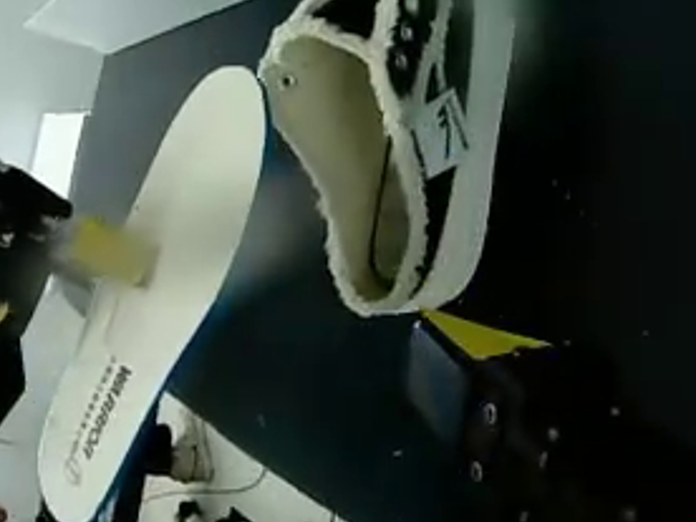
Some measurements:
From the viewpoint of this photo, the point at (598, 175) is 24.1 cm away.
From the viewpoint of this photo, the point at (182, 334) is 20.7 cm away.
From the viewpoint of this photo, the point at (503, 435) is 7.9 cm away.
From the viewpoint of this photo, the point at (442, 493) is 28.5 cm away.
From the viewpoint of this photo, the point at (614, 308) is 23.4 cm away.
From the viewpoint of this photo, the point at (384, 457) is 31.5 cm away.
